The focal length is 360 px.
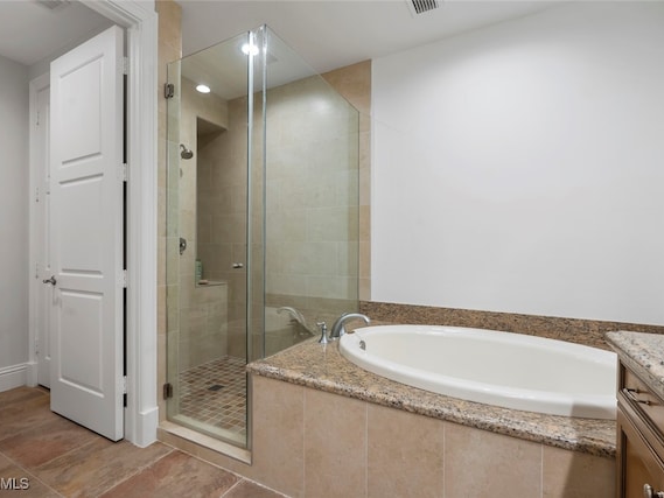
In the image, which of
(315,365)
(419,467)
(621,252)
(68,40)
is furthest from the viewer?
(68,40)

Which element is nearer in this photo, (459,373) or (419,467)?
(419,467)

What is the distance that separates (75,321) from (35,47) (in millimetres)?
1949

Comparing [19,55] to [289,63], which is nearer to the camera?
[289,63]

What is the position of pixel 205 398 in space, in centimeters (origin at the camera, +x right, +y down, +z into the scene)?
(-72, 85, 203)

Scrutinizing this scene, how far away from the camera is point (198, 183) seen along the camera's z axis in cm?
214

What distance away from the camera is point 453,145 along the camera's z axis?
7.71ft

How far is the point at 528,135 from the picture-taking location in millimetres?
2141

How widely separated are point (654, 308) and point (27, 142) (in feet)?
13.7

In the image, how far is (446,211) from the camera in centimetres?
237

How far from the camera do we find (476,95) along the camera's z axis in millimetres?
2281

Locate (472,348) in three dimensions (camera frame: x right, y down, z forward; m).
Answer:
(0.79, 0.56, 2.06)

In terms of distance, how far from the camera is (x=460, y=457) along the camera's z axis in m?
1.15

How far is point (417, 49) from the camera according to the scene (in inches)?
97.1

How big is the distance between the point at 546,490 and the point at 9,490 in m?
2.03

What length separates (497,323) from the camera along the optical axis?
2219mm

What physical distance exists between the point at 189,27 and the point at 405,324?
2346mm

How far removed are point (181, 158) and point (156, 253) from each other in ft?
1.86

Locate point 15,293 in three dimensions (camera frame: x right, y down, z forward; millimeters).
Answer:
(-2332, 326, 2577)

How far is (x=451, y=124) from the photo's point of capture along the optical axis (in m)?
2.36

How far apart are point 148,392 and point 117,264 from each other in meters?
0.69

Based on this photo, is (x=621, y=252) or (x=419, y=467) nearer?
(x=419, y=467)

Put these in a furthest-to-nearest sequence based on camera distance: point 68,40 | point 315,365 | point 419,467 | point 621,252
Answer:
point 68,40, point 621,252, point 315,365, point 419,467
